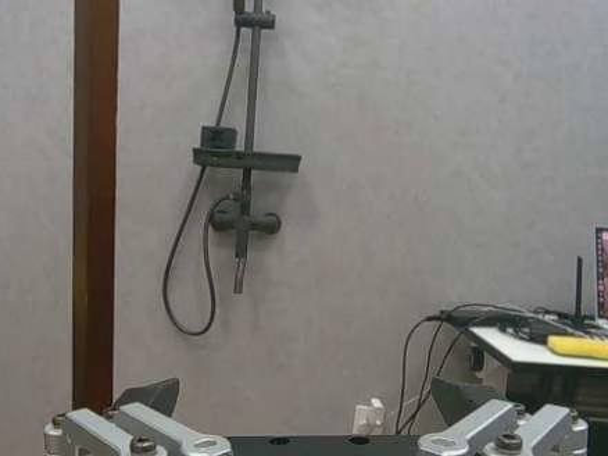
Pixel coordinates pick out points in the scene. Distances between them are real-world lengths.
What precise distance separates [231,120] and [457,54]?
2.112 ft

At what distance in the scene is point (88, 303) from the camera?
62.6 centimetres

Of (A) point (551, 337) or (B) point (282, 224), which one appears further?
(B) point (282, 224)

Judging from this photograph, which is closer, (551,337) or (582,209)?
(551,337)

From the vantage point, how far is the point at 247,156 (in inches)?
55.52

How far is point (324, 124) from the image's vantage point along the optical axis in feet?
5.052

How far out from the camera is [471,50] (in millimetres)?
1543

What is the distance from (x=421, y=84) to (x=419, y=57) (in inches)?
2.78

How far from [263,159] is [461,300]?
27.38 inches

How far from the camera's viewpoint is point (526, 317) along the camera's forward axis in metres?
1.350

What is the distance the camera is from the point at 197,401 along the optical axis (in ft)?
5.133

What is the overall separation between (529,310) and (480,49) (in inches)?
28.95

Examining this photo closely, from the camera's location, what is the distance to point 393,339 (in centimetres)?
157.6

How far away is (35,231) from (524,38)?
57.55 inches

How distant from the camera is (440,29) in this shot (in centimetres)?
153.8

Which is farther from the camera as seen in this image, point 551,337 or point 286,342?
point 286,342

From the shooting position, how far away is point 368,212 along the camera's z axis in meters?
1.555

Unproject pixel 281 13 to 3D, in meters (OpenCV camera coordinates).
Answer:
(-0.064, -0.581, 1.522)

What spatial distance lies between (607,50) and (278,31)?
0.900 metres

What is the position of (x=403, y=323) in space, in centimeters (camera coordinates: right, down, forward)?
(28.4, 27.5, 157.4)

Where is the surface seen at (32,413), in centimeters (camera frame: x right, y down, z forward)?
(-80.7, 55.1, 155.2)
